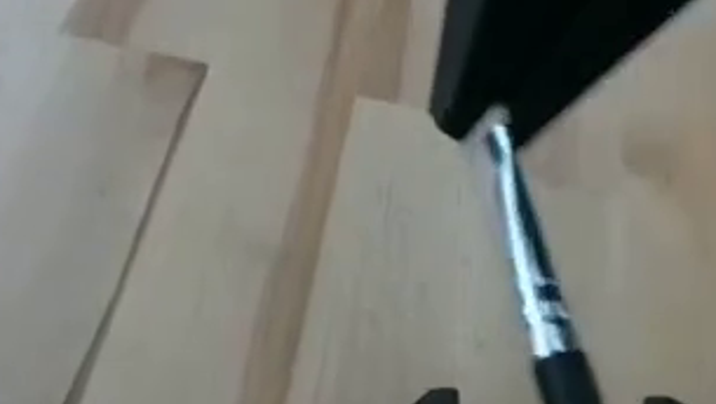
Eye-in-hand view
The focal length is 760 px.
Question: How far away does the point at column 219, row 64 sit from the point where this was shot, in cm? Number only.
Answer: 24.6

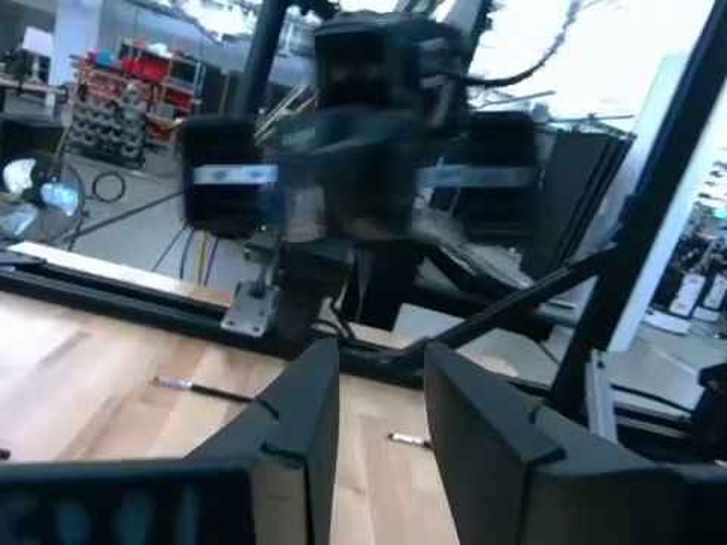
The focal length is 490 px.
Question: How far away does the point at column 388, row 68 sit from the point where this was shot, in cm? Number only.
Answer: 25.6

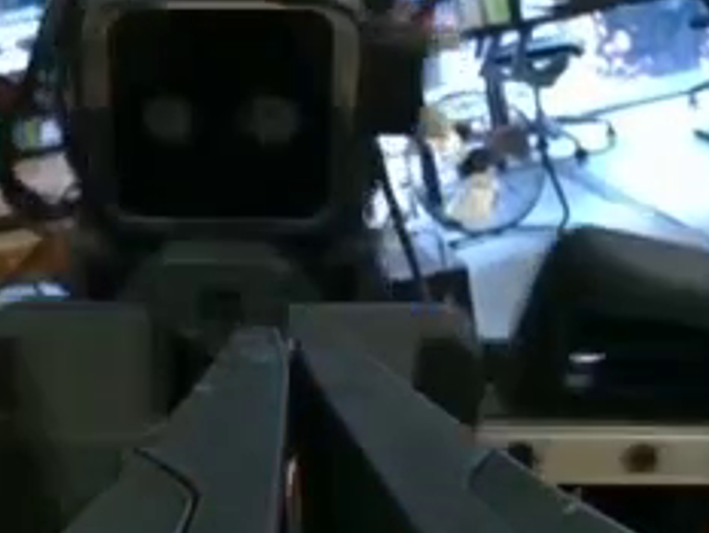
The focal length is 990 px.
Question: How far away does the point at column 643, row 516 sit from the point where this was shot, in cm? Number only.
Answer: 18.5

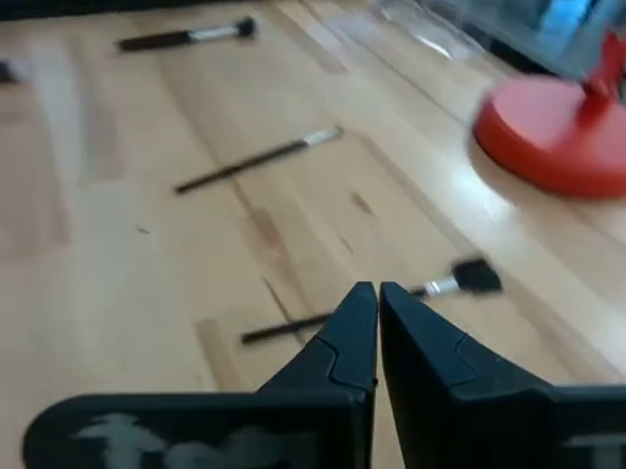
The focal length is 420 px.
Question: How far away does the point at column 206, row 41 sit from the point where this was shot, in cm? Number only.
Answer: 43.7

